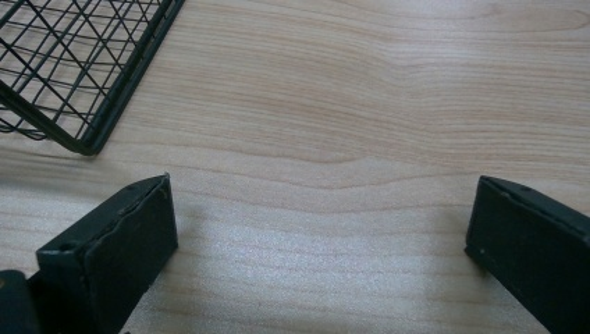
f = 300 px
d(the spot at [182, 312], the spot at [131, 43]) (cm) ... 11.6
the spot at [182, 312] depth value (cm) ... 8.7
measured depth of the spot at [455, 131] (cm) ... 11.4
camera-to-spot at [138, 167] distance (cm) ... 10.8
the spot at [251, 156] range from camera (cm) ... 11.0
